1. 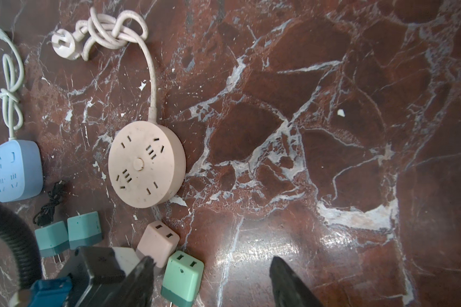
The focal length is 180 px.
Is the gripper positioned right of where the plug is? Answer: yes
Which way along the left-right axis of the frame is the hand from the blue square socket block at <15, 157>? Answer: right
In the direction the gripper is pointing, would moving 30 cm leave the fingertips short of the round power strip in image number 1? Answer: no
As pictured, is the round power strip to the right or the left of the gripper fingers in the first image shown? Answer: left
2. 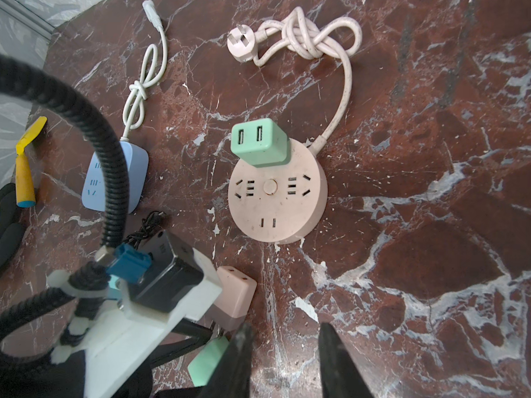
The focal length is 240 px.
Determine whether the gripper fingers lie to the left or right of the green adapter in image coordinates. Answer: right
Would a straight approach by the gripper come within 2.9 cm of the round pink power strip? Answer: yes
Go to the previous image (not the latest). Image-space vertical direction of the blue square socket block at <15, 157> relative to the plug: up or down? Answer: up
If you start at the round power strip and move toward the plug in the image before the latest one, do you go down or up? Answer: down
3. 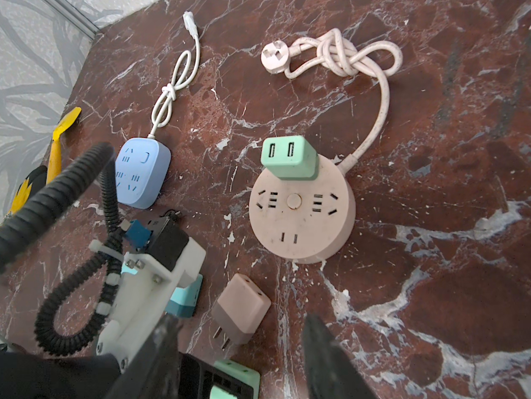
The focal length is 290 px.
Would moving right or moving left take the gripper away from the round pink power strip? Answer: left
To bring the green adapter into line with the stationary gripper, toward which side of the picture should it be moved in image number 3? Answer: left
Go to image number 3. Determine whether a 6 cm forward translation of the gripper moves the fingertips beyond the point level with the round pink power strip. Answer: no
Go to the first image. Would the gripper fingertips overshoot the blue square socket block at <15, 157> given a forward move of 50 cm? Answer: yes
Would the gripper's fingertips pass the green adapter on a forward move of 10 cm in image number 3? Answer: no
